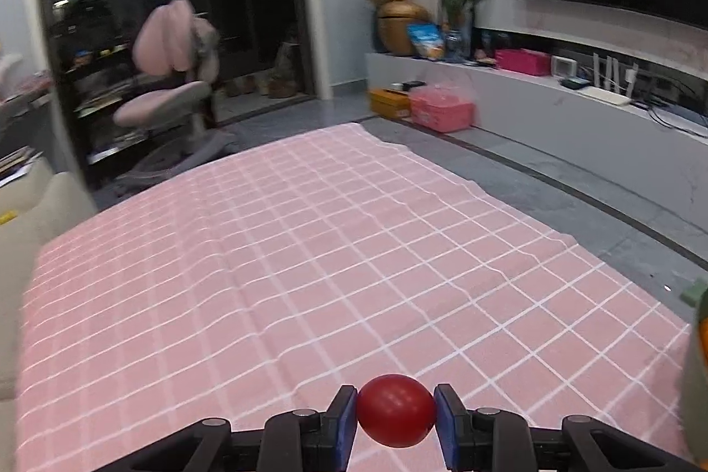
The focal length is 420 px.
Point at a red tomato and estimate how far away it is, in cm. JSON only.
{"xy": [395, 410], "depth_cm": 13.2}
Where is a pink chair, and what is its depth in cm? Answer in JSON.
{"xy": [163, 40], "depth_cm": 147.3}
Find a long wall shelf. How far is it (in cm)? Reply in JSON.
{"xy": [676, 148], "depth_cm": 115.3}
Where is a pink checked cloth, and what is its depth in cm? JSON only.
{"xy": [287, 270], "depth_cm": 43.4}
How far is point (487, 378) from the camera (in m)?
0.31
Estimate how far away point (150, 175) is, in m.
1.63
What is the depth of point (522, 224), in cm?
47.8
